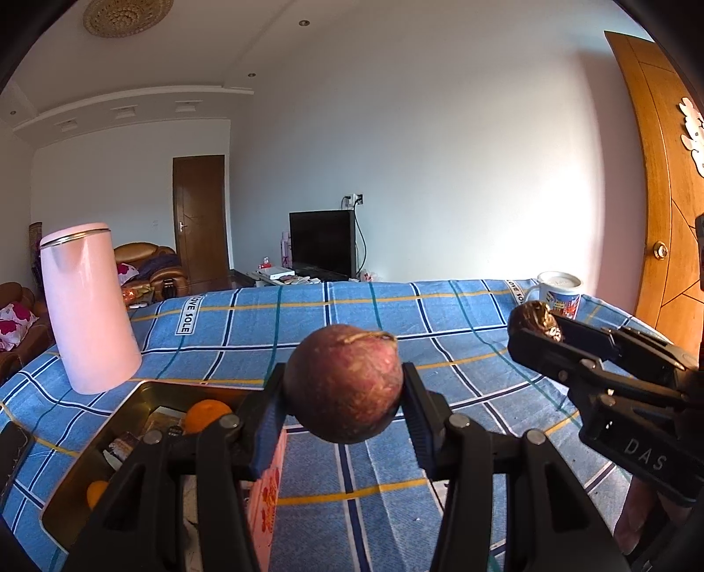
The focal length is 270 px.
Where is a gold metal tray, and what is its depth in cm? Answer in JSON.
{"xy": [132, 397], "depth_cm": 18.2}
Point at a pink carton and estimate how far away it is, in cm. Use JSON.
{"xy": [269, 489], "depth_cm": 13.9}
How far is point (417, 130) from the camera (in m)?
1.253
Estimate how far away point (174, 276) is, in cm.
274.1
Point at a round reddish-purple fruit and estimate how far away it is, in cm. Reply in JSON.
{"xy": [344, 390], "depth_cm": 8.4}
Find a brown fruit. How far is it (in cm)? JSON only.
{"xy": [535, 317], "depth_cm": 12.0}
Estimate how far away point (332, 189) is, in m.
1.927
